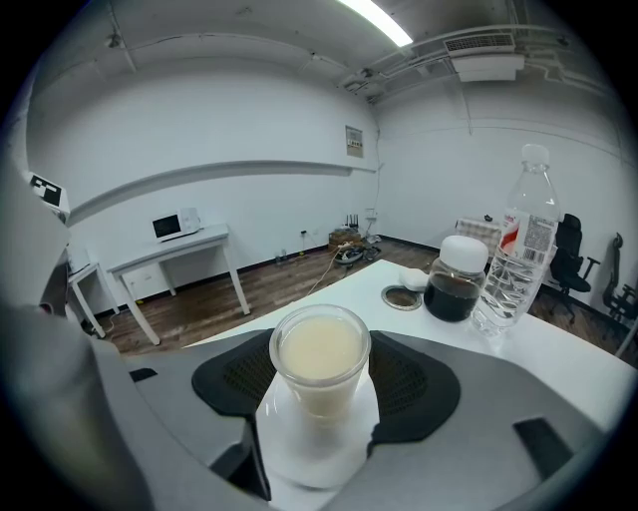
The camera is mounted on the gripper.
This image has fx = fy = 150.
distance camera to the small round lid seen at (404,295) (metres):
0.22
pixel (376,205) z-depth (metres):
3.11
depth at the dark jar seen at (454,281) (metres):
0.15
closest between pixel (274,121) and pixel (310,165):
pixel (274,121)
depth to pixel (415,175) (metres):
2.23
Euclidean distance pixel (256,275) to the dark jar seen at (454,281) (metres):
2.08
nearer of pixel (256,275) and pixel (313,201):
pixel (256,275)
